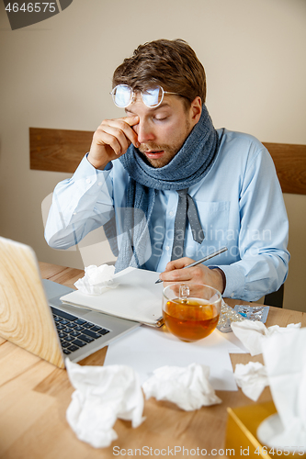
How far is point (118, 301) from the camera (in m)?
0.95
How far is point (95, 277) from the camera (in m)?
1.00
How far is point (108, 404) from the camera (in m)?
0.58
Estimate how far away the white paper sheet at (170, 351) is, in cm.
75.5
